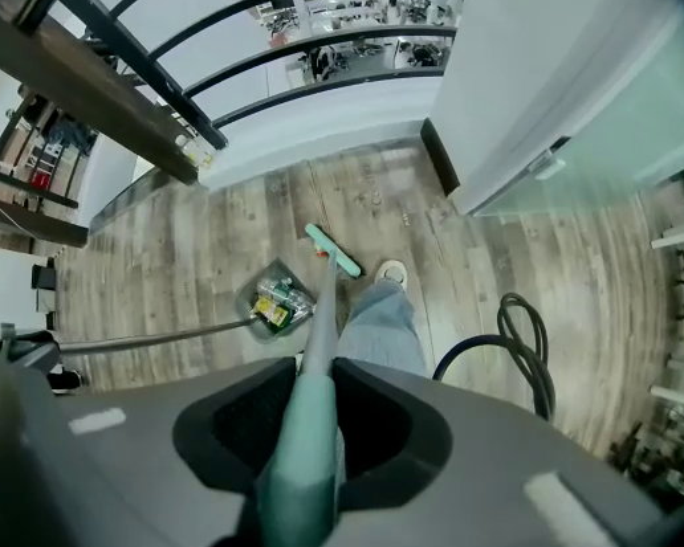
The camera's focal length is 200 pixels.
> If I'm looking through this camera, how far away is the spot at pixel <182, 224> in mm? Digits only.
766
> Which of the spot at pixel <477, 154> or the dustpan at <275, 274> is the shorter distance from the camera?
spot at pixel <477, 154>
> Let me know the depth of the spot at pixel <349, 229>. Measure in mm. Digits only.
711
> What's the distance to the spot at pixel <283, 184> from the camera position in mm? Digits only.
745
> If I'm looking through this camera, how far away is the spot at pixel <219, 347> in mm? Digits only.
703
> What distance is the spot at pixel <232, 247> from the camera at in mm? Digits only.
737
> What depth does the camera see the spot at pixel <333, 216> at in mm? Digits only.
719
